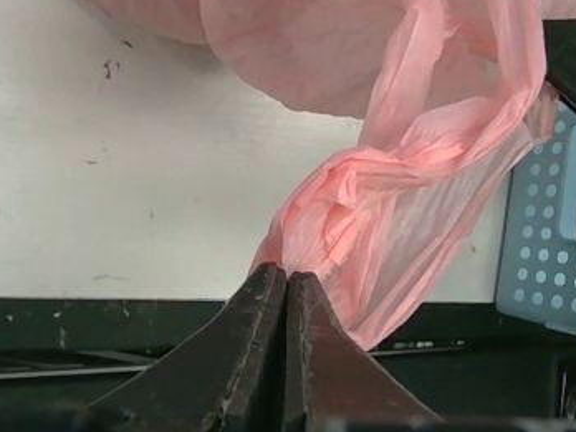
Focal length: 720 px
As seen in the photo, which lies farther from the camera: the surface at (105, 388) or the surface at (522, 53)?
surface at (105, 388)
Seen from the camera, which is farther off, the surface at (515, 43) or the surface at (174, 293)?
surface at (174, 293)
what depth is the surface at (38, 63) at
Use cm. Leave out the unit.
32.1
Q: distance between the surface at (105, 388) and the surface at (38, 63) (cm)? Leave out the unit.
15.5
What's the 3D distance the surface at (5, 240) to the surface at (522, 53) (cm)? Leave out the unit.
23.5
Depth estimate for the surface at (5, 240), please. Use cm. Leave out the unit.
31.8
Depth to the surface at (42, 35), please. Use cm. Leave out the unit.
32.1
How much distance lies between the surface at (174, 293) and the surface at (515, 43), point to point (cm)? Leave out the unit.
23.3
